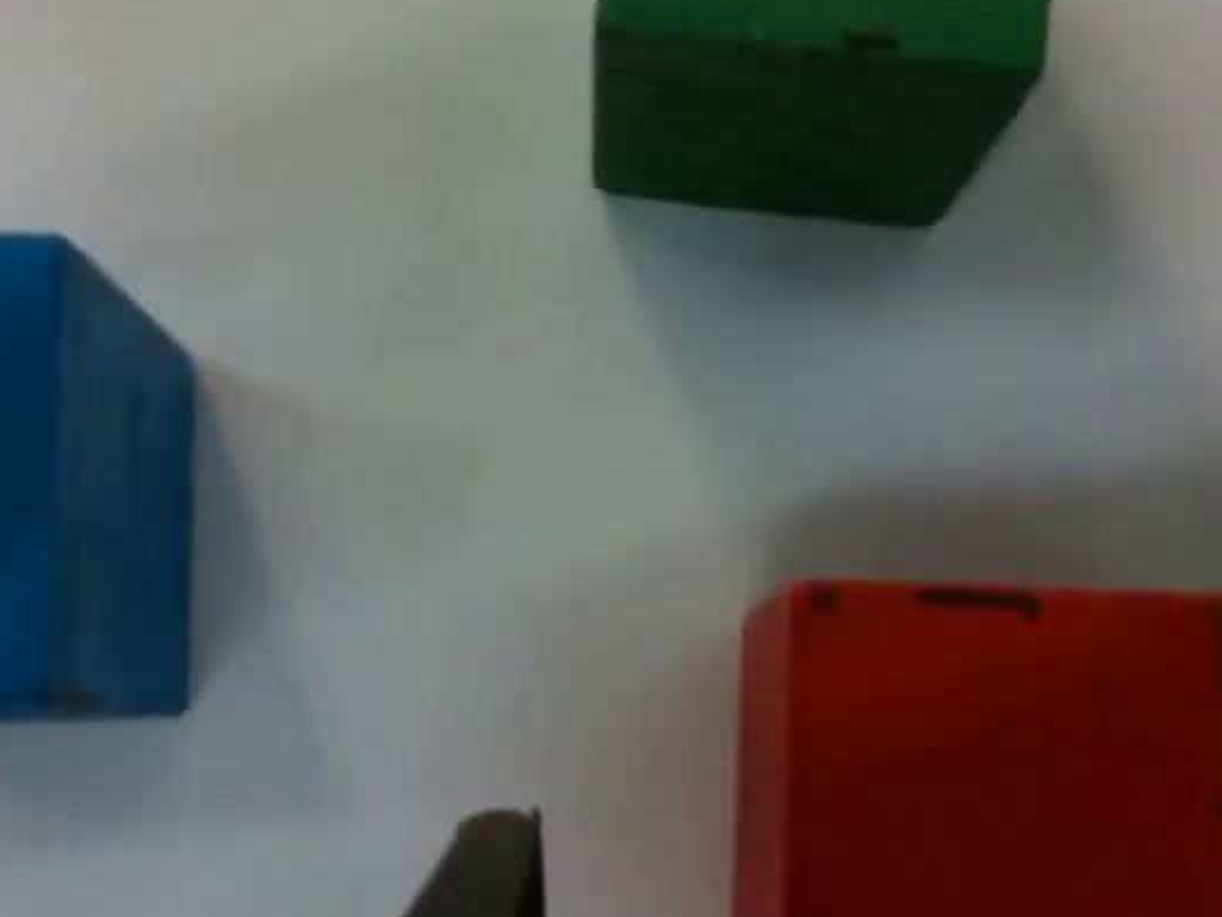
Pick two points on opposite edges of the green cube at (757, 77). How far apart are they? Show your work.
True span ≈ 4.9 cm
Endpoints: (594, 77), (1036, 77)
Span in pixels = 1036 - 594 = 442 px
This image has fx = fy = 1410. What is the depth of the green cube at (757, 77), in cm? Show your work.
Distance from the camera = focal length × true span / span in pixels = 1410 × 4.9 / 442 = 15.6 cm
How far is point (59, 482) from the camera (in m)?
0.144
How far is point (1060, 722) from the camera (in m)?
0.137
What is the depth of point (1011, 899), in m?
0.135
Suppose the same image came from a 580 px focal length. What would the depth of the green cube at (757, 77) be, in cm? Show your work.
Distance from the camera = focal length × true span / span in pixels = 580 × 4.9 / 442 = 6.4 cm
